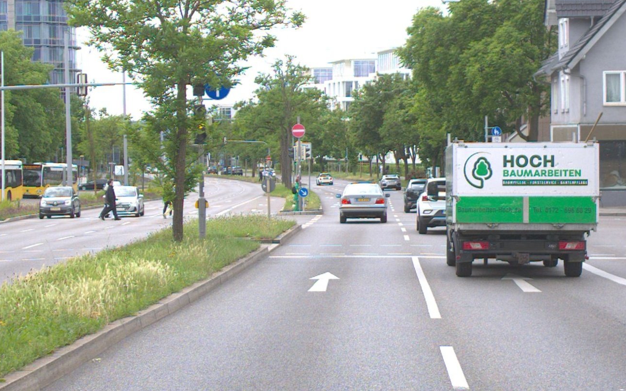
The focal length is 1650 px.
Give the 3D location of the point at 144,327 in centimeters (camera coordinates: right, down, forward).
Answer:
(-165, 128, 1611)

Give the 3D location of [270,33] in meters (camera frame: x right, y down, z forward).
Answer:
(-0.86, -3.25, 33.41)

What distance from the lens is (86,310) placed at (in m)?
15.5

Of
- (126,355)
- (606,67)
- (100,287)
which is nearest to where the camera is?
(126,355)

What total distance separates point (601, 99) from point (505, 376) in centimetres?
5971

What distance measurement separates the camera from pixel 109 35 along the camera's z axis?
29.7 meters

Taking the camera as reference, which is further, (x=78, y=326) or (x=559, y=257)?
(x=559, y=257)

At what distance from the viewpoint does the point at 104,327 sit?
1476 centimetres

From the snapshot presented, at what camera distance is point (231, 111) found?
104ft

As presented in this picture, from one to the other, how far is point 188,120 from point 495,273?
845 cm

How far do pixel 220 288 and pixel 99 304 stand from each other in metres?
6.30

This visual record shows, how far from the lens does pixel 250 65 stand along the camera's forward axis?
31.6 m

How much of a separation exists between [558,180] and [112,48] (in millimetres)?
9426

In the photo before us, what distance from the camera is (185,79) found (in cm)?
2924

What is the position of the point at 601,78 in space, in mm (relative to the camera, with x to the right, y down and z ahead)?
(12433, -5018, 71432)

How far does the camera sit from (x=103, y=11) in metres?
30.7

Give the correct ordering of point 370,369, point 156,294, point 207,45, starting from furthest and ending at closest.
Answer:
point 207,45
point 156,294
point 370,369

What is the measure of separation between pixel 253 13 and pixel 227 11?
4.39 ft

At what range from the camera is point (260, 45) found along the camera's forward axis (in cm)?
3338

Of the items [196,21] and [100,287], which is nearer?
[100,287]

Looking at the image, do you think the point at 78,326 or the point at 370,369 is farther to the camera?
the point at 78,326

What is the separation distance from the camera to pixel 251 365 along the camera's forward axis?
13.7m

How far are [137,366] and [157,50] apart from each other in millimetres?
18815
